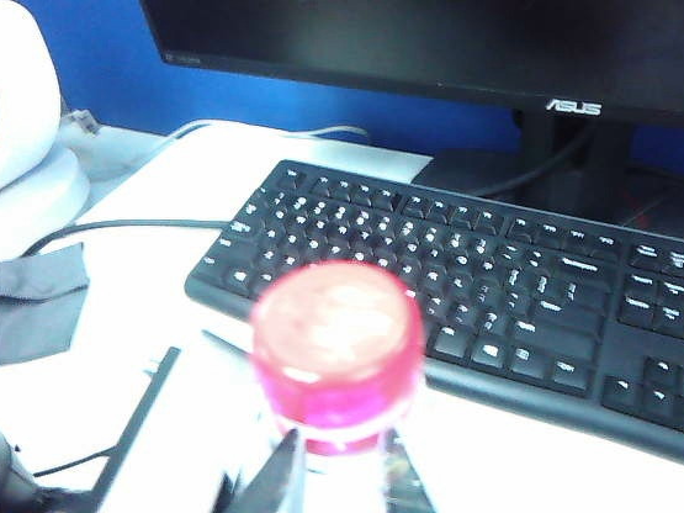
**Is the black keyboard at (631, 337) more or less of a hazard to an arm working on the left side of the view than to one on the right?**
less

**If a curtain were drawn across the photo starting from the left edge, would the grey cloth at (40, 290) be hidden before the centre is?**
yes

